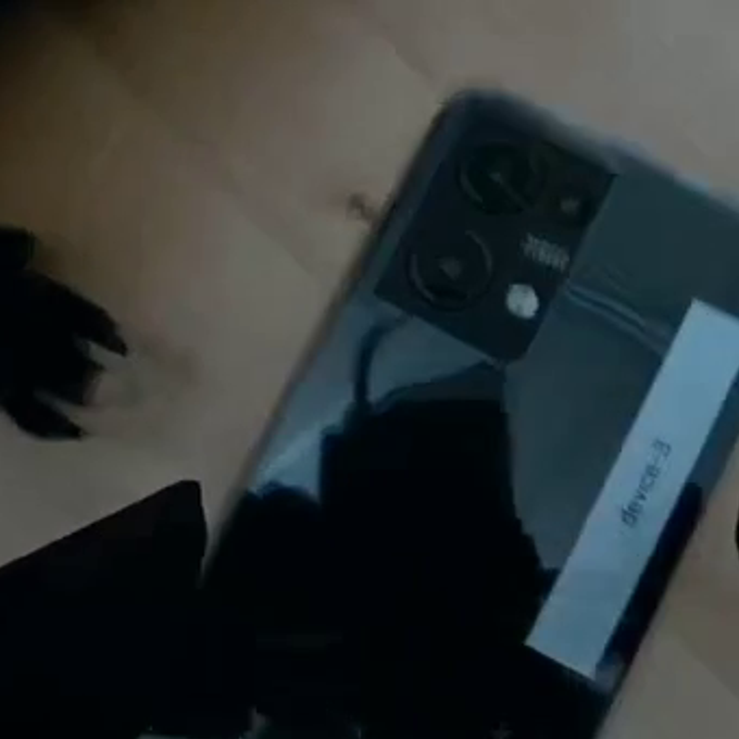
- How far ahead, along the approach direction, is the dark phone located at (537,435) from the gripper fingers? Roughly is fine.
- 3 centimetres.
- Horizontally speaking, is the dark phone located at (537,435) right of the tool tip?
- Yep.
